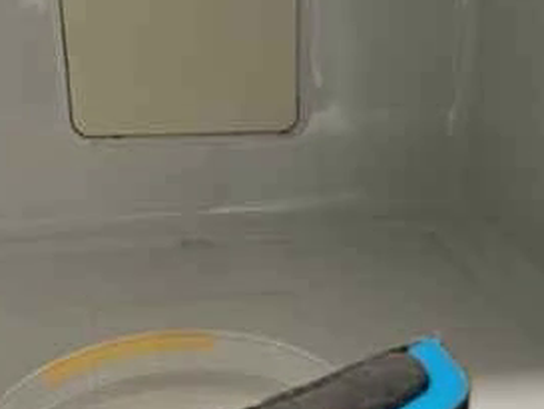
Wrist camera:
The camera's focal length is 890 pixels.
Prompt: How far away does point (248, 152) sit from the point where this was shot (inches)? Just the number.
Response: 17.7

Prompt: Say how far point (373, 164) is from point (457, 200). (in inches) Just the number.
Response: 1.9

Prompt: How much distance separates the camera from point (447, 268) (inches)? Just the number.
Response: 15.4

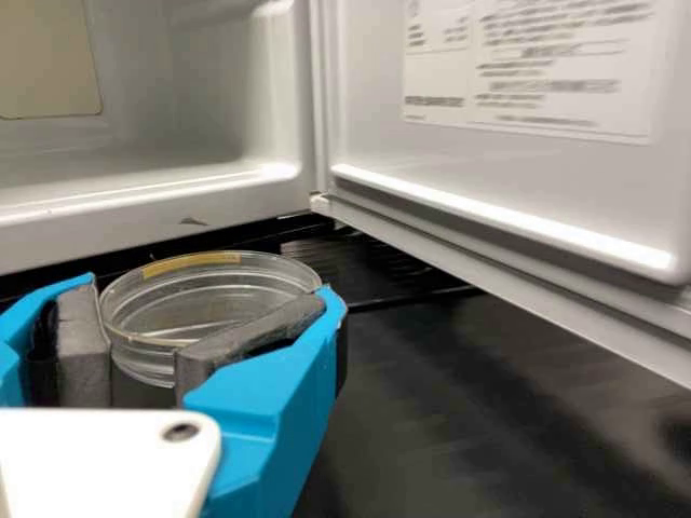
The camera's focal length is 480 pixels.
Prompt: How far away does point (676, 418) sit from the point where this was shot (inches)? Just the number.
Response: 8.8

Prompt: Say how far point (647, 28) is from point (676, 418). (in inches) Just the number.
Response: 6.8

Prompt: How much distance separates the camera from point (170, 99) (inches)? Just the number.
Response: 24.4

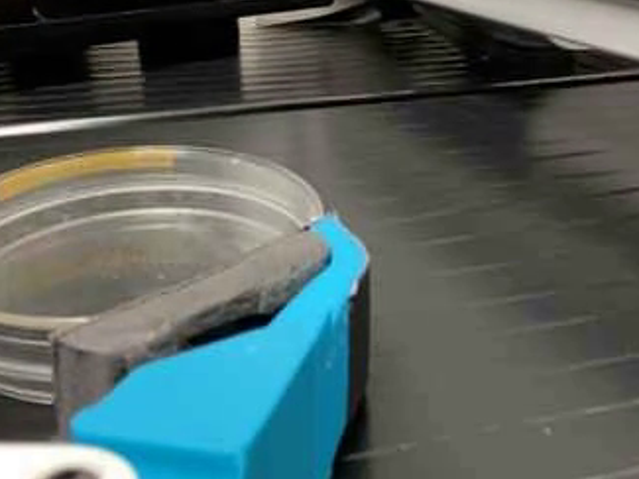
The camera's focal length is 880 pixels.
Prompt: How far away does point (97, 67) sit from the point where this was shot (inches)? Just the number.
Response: 16.7

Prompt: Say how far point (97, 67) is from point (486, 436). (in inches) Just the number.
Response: 12.2

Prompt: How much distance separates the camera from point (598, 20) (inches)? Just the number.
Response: 11.5

